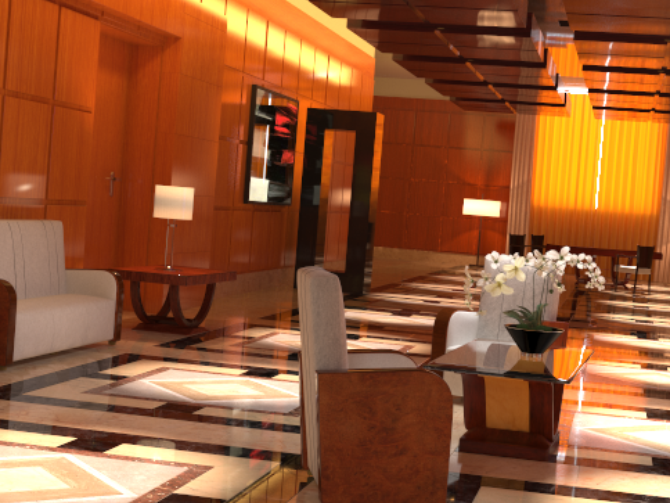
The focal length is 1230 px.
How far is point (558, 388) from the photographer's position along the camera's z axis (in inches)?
270

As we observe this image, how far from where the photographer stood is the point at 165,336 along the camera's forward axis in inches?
414

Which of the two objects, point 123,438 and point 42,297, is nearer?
point 123,438

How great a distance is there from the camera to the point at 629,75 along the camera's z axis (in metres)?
16.6

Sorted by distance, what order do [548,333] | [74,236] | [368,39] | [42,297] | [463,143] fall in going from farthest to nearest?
[463,143] → [368,39] → [74,236] → [42,297] → [548,333]

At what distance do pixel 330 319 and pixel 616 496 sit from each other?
169 cm

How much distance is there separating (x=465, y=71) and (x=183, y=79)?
21.5 ft

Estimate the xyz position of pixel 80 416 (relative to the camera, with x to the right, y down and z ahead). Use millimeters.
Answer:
(-1361, 884, 6685)

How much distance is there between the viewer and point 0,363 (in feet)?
26.1

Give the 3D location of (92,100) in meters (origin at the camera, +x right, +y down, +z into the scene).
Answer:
(-2.08, -1.30, 10.65)

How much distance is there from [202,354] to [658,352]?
4.95m

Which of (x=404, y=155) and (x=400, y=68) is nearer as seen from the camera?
(x=400, y=68)

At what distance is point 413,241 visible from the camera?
28316 mm

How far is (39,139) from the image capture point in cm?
979

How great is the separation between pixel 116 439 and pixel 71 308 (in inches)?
113

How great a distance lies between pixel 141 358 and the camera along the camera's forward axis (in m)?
9.08

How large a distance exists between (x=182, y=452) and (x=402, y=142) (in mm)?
22763

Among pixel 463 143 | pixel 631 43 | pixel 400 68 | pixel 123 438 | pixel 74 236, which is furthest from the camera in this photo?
pixel 463 143

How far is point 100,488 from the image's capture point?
203 inches

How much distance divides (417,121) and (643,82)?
11.2 meters

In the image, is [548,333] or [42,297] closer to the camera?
[548,333]

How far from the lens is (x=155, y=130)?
12.2m

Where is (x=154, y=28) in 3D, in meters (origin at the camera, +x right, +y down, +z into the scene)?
(-1.69, -2.10, 11.62)
